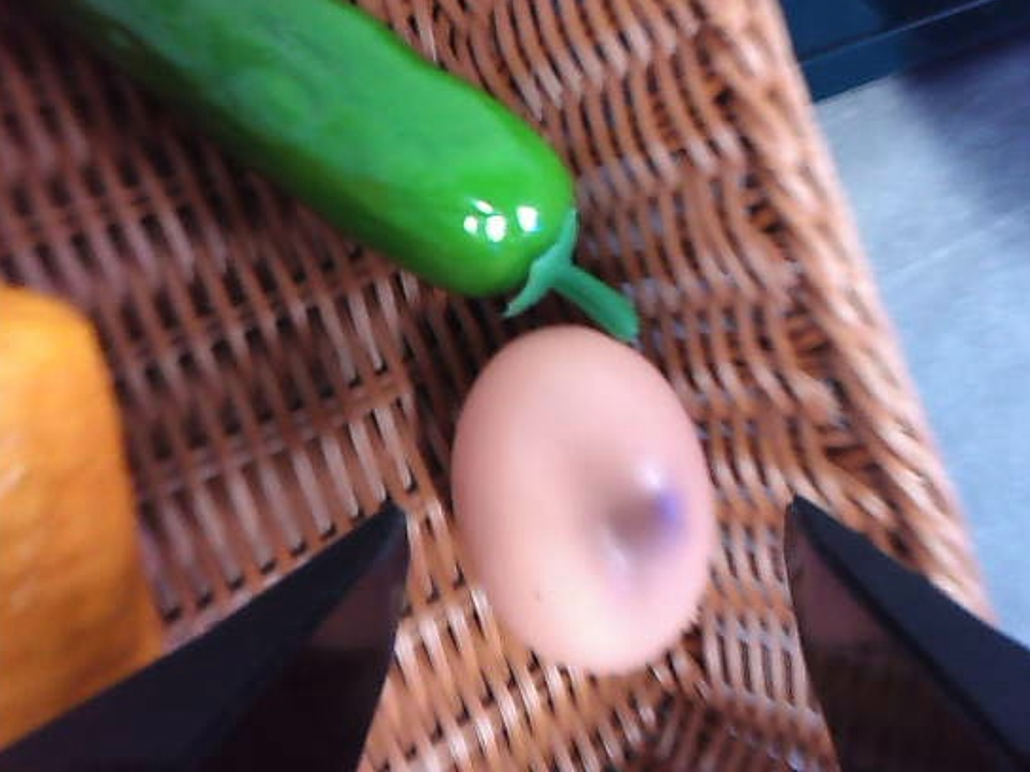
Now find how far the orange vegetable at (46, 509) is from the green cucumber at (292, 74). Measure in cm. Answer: 6.8 centimeters.
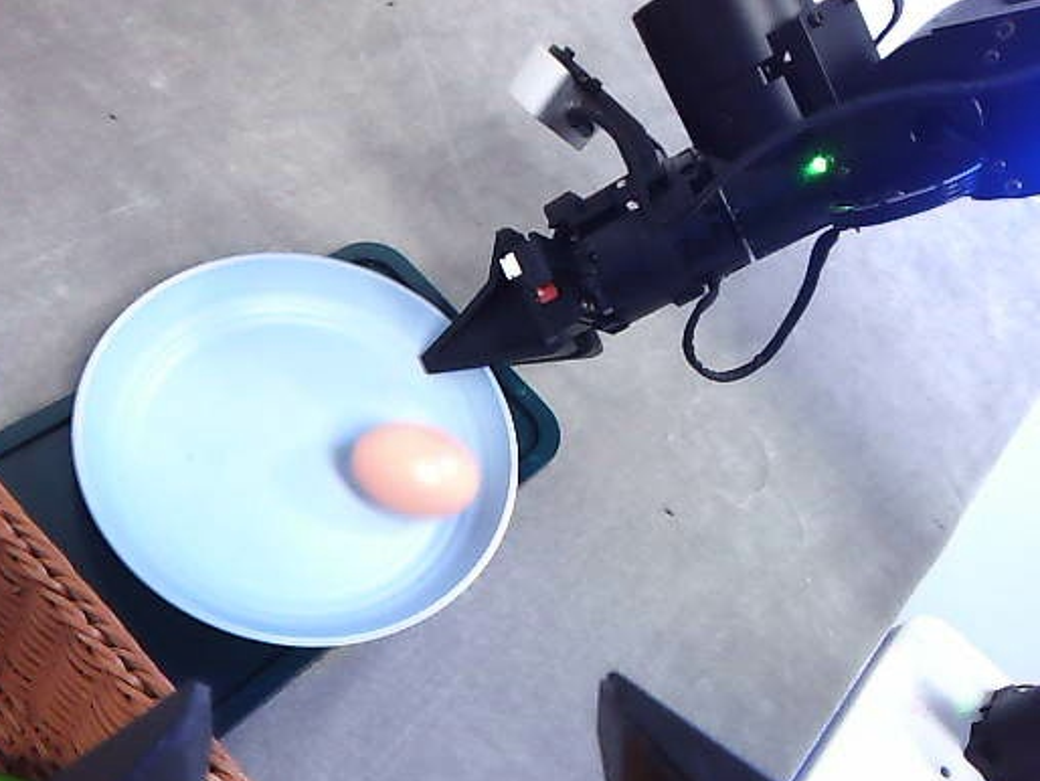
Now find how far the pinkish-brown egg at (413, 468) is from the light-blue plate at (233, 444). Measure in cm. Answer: 8.7 centimeters.
